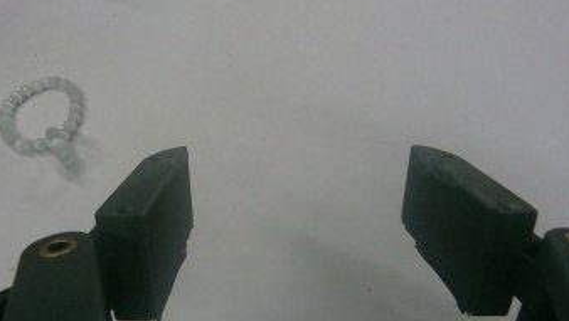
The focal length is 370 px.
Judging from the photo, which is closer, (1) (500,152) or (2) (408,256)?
(2) (408,256)

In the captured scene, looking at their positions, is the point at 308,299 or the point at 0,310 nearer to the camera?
the point at 0,310

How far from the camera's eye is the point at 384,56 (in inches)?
7.80

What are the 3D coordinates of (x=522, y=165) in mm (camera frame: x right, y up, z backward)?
(101, -2, -158)

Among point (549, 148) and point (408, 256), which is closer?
point (408, 256)

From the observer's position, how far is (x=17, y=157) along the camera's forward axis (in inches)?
6.77

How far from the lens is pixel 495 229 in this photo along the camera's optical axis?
0.233 ft

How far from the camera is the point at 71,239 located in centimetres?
6.9

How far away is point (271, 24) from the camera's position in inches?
8.55

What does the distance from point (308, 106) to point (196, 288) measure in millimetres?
98

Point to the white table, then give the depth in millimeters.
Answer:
(421, 56), 197 millimeters

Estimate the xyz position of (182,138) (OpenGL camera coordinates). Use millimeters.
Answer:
(-49, 10, -173)

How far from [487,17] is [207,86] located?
16.1cm

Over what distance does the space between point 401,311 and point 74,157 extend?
157 mm

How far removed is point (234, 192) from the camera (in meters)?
0.16

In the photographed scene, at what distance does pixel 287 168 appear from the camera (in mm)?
162

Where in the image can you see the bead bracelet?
[42,121]

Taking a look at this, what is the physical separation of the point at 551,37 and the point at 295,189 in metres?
0.16

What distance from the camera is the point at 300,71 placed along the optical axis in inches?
7.66
